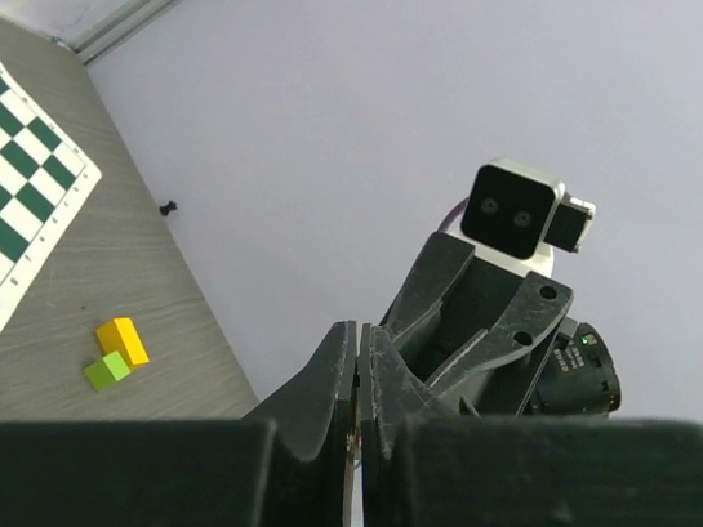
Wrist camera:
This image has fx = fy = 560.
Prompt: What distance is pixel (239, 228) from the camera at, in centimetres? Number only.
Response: 82.7

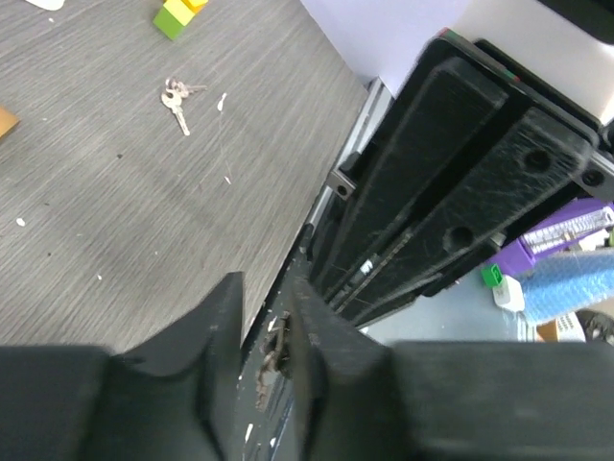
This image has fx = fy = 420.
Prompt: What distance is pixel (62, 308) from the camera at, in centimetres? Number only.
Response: 25.9

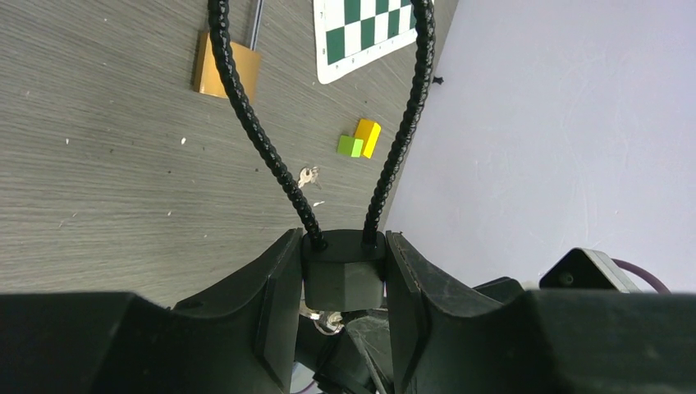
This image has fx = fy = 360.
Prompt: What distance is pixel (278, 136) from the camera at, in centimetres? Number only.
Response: 38.3

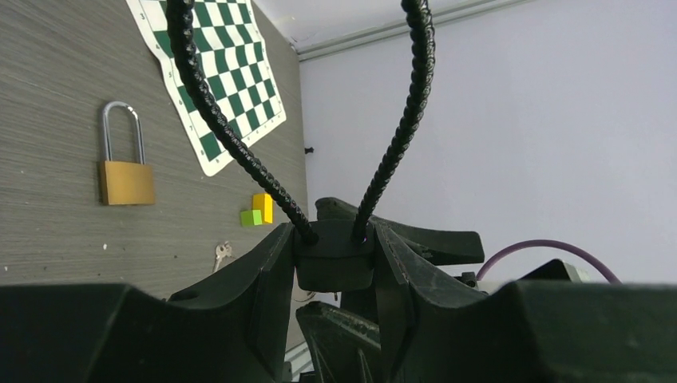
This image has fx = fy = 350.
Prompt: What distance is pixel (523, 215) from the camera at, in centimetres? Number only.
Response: 73.6

